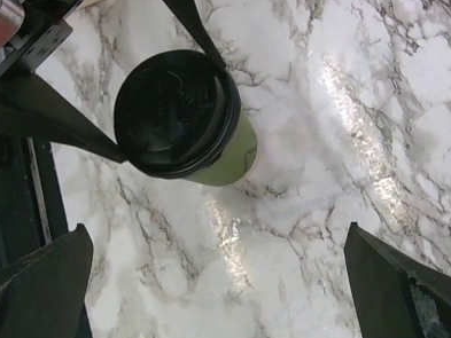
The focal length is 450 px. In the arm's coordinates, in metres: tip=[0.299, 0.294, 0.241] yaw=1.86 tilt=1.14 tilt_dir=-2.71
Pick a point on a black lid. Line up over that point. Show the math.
Black lid: pixel (177, 107)
Going straight down, the gripper lands at: (313, 273)
Error right in the picture ≈ -0.064 m
Error up in the picture ≈ 0.103 m
Picture right, in the arm's axes = (cos(yaw), sin(yaw)) = (cos(1.86), sin(1.86)) = (-0.285, 0.958)
Picture up, in the arm's axes = (-sin(yaw), cos(yaw)) = (-0.958, -0.285)
Move = error right * picture right + error up * picture up = -0.064 * (-0.285, 0.958) + 0.103 * (-0.958, -0.285) = (-0.080, -0.091) m
Goal = tip + move = (0.299, 0.294) + (-0.080, -0.091) = (0.219, 0.203) m
Distance to move = sqrt((-0.080)^2 + (-0.091)^2) = 0.121 m
Lined up to begin with (within 0.02 m)? 0.121 >= 0.02, so no
